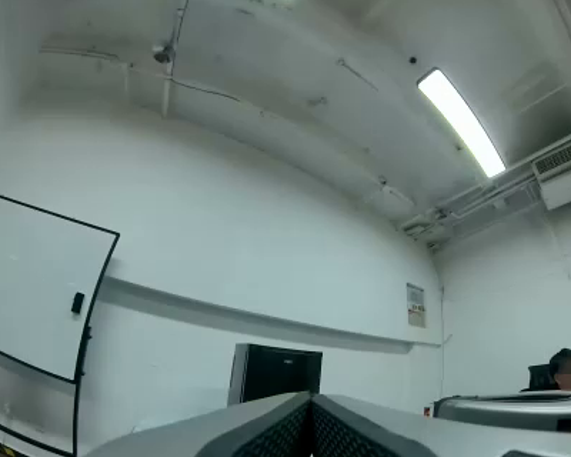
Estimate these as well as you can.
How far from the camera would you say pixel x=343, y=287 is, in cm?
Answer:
188.4 centimetres
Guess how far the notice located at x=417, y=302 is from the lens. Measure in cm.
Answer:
229.6 centimetres
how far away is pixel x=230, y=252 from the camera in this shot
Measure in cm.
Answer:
160.2 centimetres
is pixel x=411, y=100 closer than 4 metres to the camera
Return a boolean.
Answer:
true
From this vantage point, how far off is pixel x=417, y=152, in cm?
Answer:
207.7 centimetres
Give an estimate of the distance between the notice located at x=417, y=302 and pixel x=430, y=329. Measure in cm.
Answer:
42.8 centimetres
